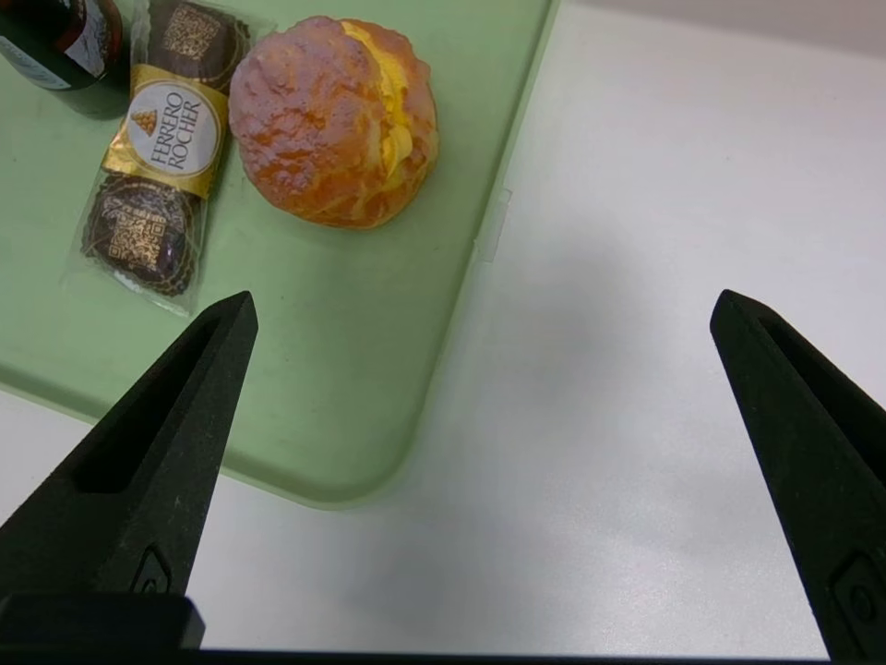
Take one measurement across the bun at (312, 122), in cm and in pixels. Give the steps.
Actual size ≈ 7.4 cm
Edges: (229, 122), (437, 122)
Size in pixels = 437 − 229 = 208 px
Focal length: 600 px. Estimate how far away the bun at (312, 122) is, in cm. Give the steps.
Depth = focal length × actual size / size in pixels = 600 × 7.4 / 208 = 21.3 cm
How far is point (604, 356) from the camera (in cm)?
22.8
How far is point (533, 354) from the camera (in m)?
0.232
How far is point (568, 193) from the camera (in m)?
0.238
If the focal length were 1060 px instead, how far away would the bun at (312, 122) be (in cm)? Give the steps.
Depth = focal length × actual size / size in pixels = 1060 × 7.4 / 208 = 37.7 cm
